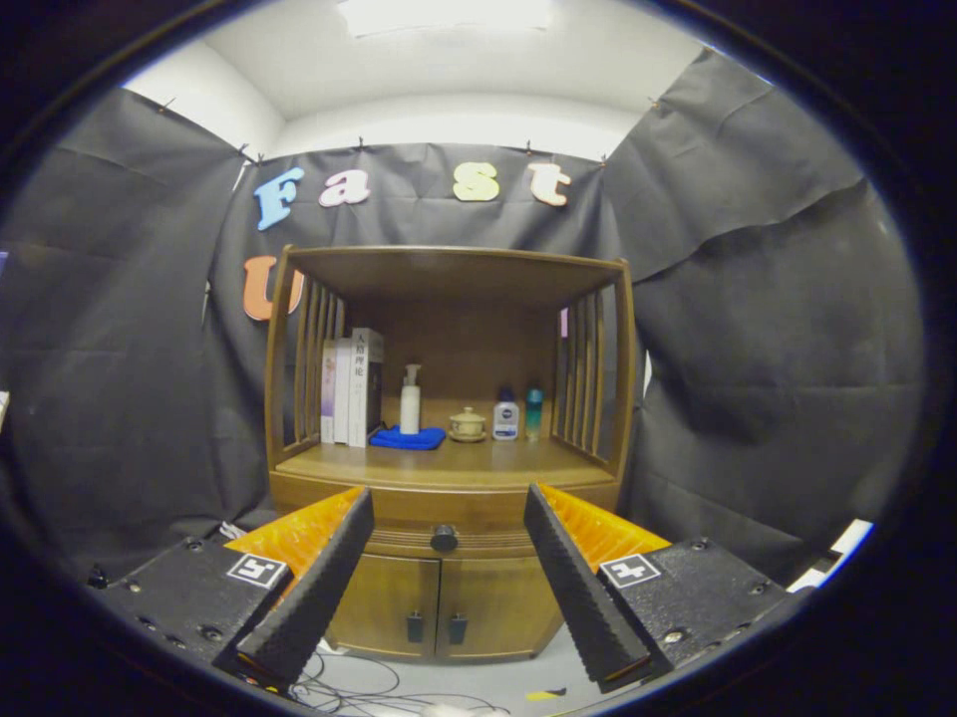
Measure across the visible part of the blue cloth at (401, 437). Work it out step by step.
True size ≈ 14.3 cm
Edge pixels: (374, 436), (443, 439)
Size in pixels = sqrt((443 - 374)^2 + (439 - 436)^2) = 69 px
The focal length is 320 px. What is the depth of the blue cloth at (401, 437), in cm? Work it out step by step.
Distance from the camera = focal length * true size / size in pixels = 320 * 14.3 / 69 = 66.3 cm
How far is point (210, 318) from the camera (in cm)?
97.7
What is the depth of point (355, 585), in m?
0.384
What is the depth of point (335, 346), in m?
0.611
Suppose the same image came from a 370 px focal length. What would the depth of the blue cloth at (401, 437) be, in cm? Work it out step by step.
Distance from the camera = focal length * true size / size in pixels = 370 * 14.3 / 69 = 76.7 cm
